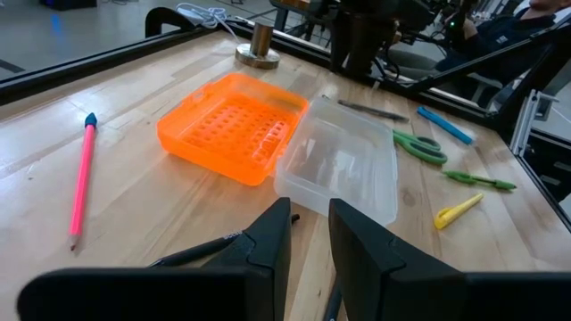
<question>Estimate the vertical offset, in the gripper's frame, from the end-effector axis to the yellow marker. (in m) Use signs: + is up.</question>
<answer>-0.127</answer>
<question>Estimate the camera's range to the yellow marker. (in m)</question>
<answer>0.360</answer>
<question>From the wrist camera view, how far is the pink pencil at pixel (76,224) from the fingertips? (in m)</question>
<answer>0.211</answer>
<question>Which way, and how far, should the hand shift sideways to be centered on the yellow marker? (in m) Positive means right.</question>
<answer>0.194</answer>
